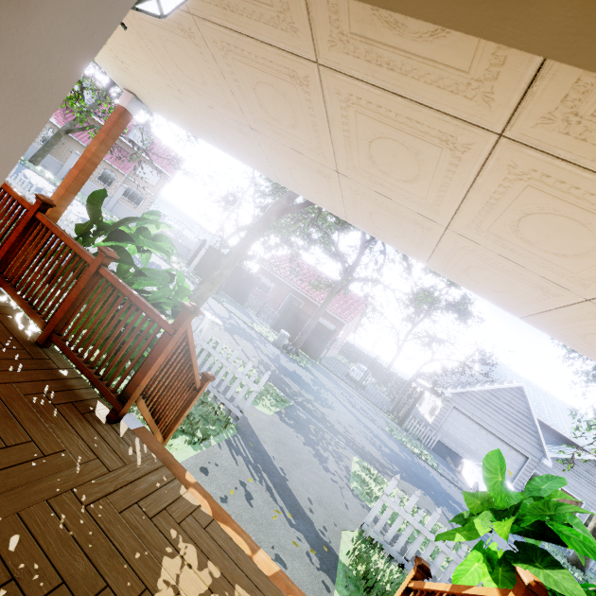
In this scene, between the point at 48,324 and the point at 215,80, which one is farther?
the point at 48,324

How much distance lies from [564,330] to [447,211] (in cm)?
158

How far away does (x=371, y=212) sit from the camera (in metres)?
2.87

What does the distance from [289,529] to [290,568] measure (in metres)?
0.60

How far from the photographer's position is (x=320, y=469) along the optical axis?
6382 mm

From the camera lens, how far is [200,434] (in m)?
4.68

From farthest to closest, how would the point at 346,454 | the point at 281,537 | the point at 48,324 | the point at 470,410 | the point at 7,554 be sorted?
the point at 470,410, the point at 346,454, the point at 281,537, the point at 48,324, the point at 7,554

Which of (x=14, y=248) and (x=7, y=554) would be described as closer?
(x=7, y=554)

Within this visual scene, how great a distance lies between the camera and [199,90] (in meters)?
2.85

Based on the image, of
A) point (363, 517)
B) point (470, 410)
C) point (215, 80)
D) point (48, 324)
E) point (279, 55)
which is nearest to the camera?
point (279, 55)

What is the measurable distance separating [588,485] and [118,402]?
32.0m

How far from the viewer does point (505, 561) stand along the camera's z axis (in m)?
2.29

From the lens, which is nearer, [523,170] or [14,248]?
[523,170]

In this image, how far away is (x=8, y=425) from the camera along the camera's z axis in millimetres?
1929

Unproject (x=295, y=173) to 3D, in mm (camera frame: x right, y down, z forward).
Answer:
(-25, -1313, 3193)

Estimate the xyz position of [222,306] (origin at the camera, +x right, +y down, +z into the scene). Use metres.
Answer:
(-4.68, 0.50, 18.84)

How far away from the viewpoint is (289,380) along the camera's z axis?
1228 cm

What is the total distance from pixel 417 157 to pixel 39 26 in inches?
69.3

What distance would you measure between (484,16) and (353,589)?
16.4 ft

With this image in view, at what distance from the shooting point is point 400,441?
612 inches

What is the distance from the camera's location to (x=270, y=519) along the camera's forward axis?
392 centimetres

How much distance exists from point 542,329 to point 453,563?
4154 millimetres

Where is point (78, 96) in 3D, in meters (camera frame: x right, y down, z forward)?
(-7.53, -6.92, 10.44)
